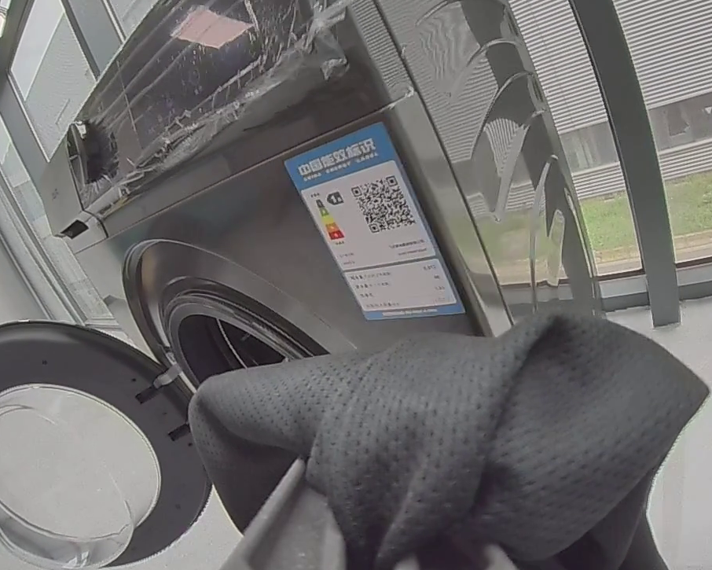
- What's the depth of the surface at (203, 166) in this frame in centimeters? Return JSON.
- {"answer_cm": 25.1}
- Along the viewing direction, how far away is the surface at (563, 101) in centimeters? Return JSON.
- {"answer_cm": 74.1}
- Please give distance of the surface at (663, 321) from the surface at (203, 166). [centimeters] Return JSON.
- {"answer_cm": 100.0}
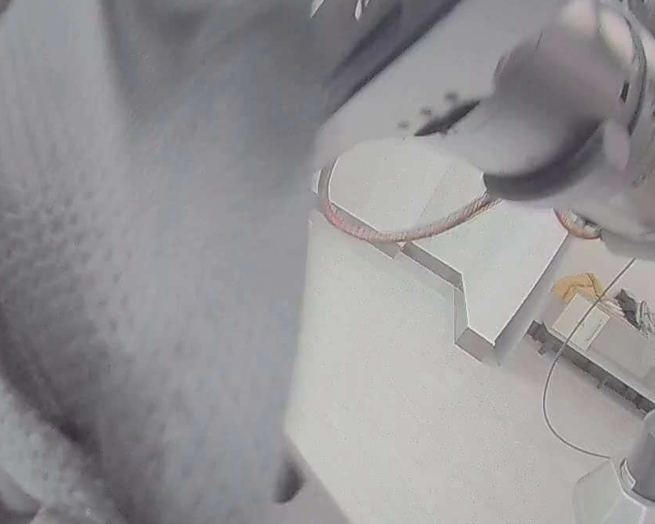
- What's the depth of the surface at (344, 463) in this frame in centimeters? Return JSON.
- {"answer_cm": 89.4}
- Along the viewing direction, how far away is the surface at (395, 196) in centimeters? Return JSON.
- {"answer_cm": 235.5}
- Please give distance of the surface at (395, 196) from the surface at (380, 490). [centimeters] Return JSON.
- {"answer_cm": 171.2}
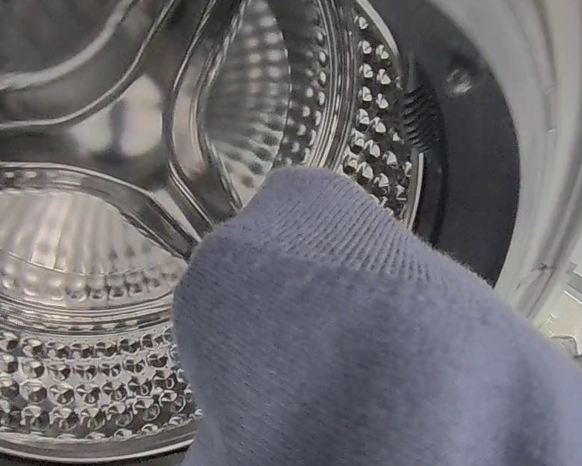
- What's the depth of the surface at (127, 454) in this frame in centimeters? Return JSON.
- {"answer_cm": 24.1}
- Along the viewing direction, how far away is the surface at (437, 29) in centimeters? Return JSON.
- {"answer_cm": 8.6}
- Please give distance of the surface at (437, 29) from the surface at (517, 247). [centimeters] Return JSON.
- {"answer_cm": 13.2}
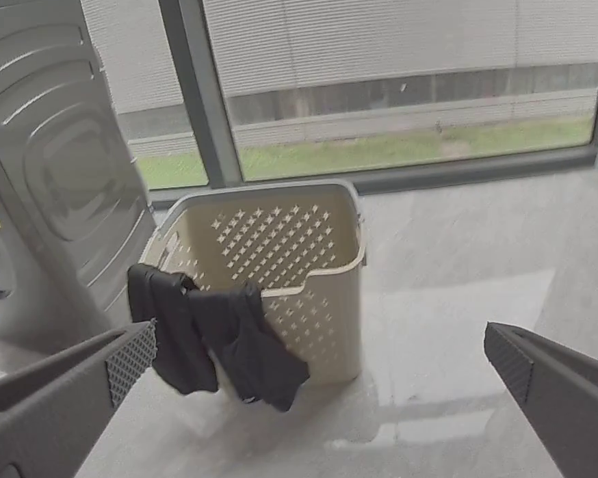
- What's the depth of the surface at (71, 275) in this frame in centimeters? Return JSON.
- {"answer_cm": 67.1}
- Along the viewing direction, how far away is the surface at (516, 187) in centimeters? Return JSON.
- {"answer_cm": 113.0}
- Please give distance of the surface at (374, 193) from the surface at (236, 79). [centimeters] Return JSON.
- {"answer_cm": 63.2}
